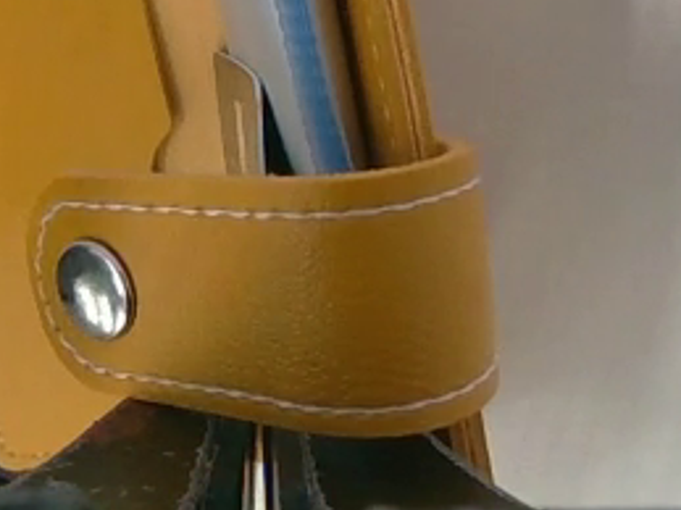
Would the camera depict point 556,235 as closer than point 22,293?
Yes

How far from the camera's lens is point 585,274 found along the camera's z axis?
0.514ft

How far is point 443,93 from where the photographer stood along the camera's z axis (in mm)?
157

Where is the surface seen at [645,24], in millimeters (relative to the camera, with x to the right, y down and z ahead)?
(42, -32, 142)

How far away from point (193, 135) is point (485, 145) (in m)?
0.050

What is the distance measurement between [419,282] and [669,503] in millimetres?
95

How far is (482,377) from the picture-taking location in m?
0.091

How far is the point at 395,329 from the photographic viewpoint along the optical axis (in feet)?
0.278

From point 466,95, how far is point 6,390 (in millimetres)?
106

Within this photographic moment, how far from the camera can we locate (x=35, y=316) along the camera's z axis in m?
0.192

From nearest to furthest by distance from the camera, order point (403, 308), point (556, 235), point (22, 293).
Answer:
point (403, 308)
point (556, 235)
point (22, 293)

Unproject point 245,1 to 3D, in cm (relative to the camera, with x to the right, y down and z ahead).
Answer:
(-1.0, -2.7, 10.6)

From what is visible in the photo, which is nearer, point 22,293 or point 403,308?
point 403,308

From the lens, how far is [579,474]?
16.7 cm

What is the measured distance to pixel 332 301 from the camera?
0.084 m

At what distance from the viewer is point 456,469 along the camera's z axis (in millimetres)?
83

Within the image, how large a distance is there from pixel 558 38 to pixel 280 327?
0.264ft

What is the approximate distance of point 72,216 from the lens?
9.5cm

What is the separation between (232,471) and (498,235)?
8.5 centimetres

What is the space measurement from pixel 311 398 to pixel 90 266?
0.024 m

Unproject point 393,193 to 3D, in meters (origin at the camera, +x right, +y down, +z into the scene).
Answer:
(0.004, -0.005, 0.083)

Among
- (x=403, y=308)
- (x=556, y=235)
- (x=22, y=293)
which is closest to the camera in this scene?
(x=403, y=308)
